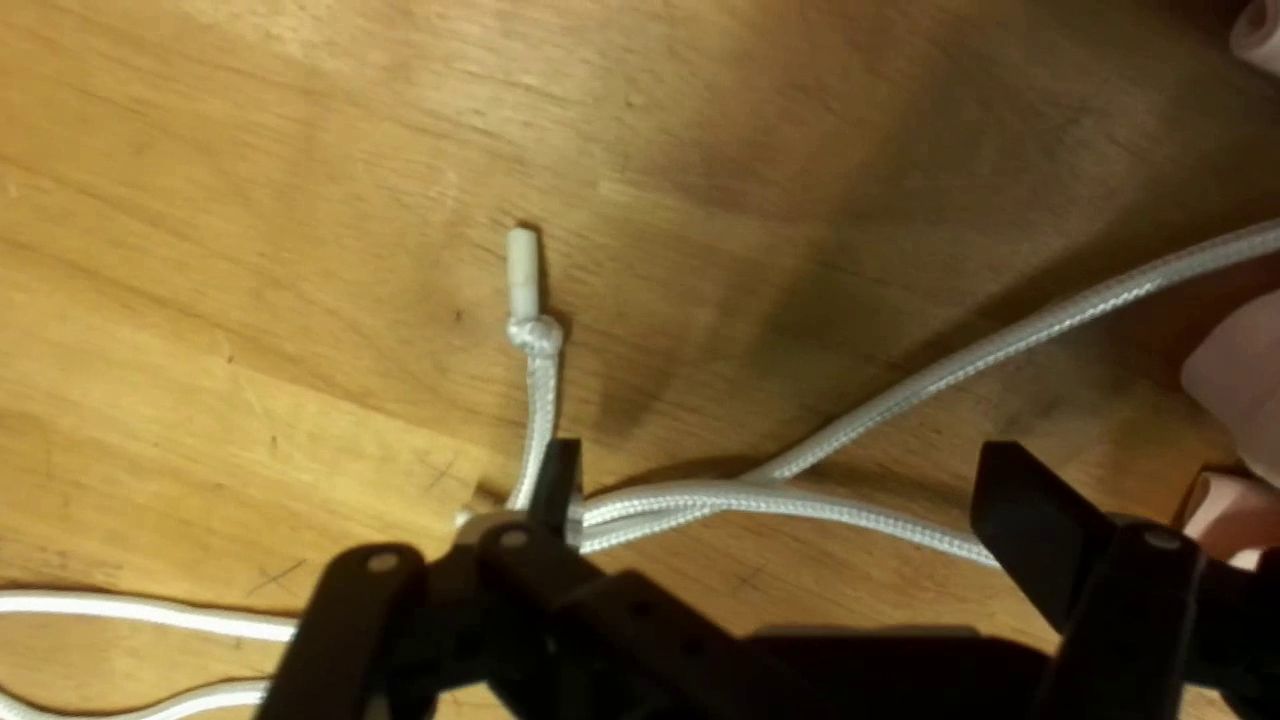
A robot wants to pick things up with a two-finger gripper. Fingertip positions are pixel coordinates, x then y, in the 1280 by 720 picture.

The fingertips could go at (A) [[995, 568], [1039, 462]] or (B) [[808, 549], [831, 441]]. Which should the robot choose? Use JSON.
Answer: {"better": "B", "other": "misses"}

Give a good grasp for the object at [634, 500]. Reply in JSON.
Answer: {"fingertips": [[781, 541], [789, 439]]}

